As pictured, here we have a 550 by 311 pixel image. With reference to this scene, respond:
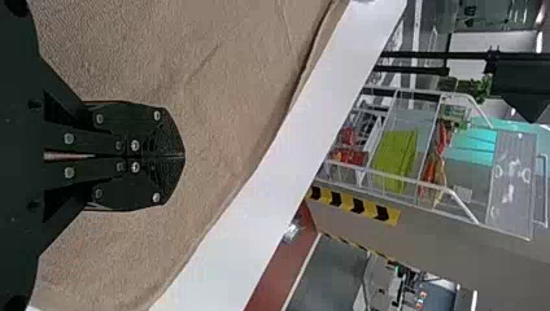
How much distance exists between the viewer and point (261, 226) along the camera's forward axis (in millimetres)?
454

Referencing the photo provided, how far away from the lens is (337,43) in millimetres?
554

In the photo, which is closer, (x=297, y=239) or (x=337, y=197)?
(x=337, y=197)

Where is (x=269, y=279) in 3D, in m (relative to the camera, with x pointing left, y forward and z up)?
(0.083, 2.301, -1.025)

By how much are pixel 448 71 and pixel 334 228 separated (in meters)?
1.69

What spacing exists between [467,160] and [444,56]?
0.85 m

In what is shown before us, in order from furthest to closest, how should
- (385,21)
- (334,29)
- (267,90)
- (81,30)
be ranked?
(385,21) > (334,29) > (267,90) > (81,30)

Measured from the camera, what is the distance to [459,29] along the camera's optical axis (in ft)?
33.57

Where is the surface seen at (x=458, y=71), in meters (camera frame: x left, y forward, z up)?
(-5.698, 8.875, 2.624)

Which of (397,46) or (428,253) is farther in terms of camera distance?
(397,46)

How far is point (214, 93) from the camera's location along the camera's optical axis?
311 millimetres

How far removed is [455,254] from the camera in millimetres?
2019

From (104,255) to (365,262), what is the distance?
20.351 feet

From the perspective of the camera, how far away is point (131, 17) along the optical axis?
0.703 ft

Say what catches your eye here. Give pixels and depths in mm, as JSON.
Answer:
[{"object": "towel", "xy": [227, 97], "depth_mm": 329}]

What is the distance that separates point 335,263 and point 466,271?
6.406 feet

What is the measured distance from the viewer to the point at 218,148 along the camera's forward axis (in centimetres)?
33.4

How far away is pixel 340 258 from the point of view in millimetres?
4021
